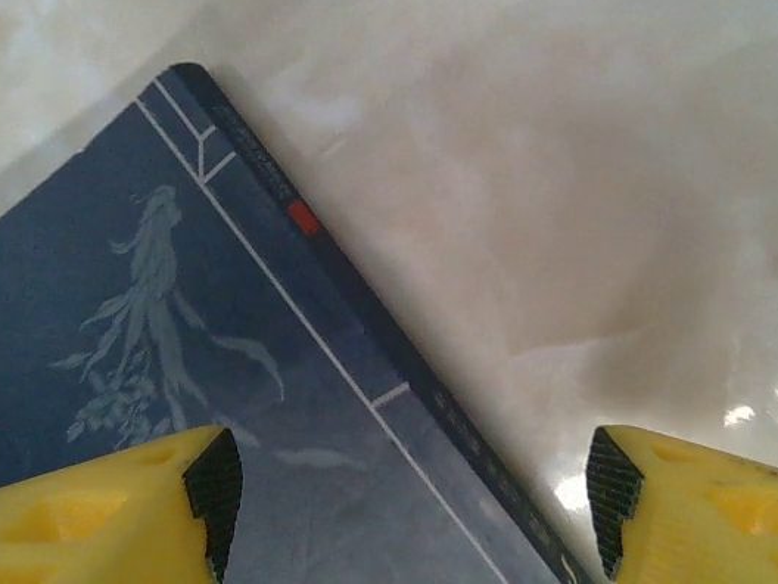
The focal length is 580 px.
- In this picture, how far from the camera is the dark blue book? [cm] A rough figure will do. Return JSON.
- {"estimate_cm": 11}
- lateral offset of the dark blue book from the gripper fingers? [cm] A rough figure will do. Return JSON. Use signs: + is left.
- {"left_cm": 5}
